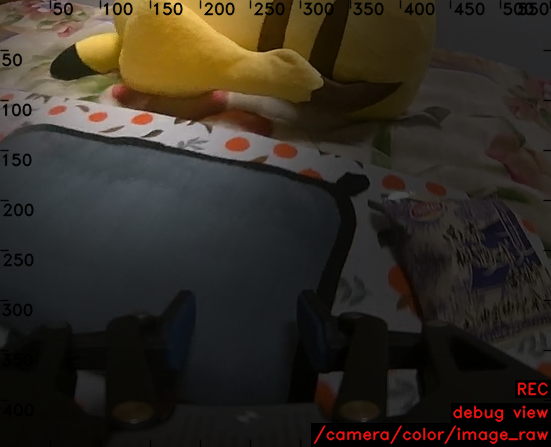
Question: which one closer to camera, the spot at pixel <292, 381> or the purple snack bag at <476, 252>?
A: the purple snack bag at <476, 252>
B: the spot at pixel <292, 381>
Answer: B

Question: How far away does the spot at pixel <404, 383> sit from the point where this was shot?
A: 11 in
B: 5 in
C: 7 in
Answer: C

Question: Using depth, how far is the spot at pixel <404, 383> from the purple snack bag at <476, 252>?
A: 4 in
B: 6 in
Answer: A

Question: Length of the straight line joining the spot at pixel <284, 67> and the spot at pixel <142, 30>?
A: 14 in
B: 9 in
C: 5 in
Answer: C

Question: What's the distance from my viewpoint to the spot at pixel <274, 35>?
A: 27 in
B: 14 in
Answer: B

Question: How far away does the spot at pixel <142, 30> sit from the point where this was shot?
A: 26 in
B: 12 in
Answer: B

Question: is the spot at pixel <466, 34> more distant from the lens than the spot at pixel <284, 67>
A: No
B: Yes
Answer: B

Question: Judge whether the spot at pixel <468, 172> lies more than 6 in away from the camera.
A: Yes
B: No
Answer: A

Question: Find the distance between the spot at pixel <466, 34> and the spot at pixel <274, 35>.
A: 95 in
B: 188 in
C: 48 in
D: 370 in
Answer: C

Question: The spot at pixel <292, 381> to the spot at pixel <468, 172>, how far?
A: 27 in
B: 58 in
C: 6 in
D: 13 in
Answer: D

